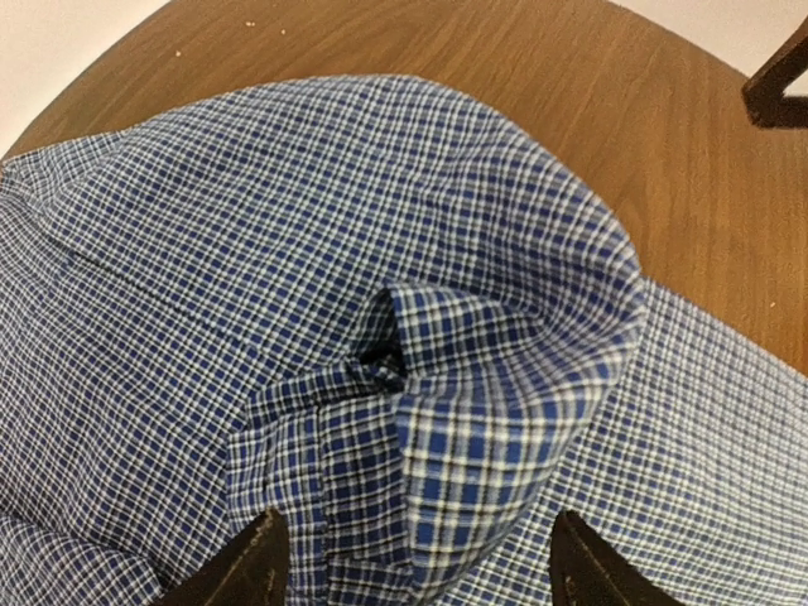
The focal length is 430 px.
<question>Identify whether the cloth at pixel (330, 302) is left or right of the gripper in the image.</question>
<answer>left</answer>
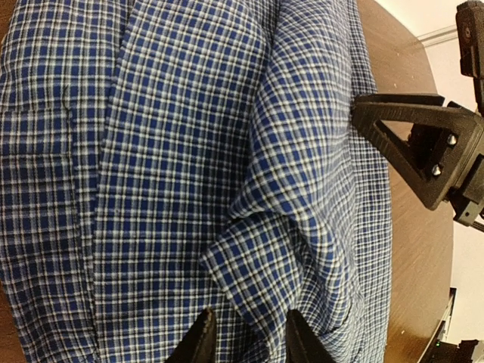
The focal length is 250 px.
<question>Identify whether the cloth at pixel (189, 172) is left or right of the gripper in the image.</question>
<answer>left</answer>
